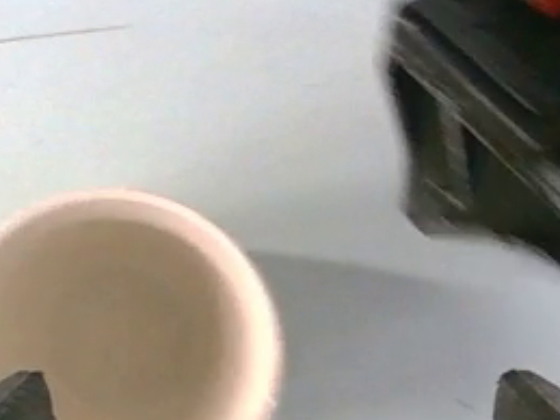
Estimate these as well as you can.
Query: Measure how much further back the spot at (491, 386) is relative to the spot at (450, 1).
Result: Roughly 5.1 inches.
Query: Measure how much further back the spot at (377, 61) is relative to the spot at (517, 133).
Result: Roughly 6.1 inches.
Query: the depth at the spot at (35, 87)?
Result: Around 12.7 inches.
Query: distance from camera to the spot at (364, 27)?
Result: Looks like 13.4 inches.
